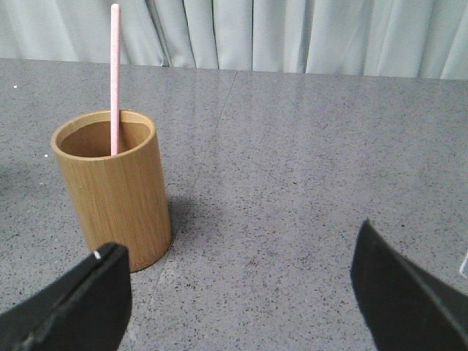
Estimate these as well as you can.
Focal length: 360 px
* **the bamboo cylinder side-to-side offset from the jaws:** left by 9.4 centimetres
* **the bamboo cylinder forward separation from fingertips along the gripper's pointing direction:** 16.1 centimetres
